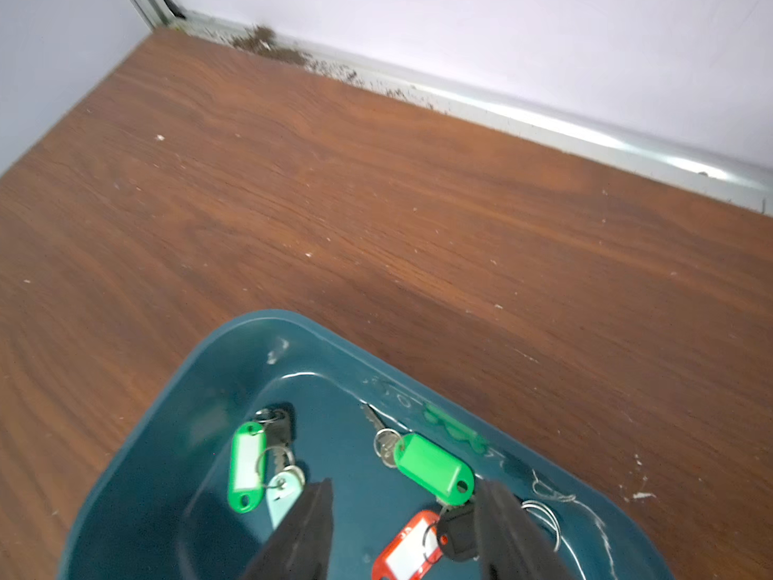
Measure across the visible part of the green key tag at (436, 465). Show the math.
Physical size ≈ 2.3 cm
Opposite edges: (422, 486), (447, 452)
Size in pixels = √((447 − 422)² + (486 − 452)²) = 42 px
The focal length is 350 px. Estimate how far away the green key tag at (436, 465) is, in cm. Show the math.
Distance from the camera = focal length × physical size ÷ size in pixels = 350 × 2.3 ÷ 42 = 19.2 cm
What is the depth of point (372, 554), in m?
0.20
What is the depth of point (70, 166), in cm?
40.8
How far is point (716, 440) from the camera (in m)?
0.20
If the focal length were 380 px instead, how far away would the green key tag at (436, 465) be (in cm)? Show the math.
Distance from the camera = focal length × physical size ÷ size in pixels = 380 × 2.3 ÷ 42 = 20.8 cm
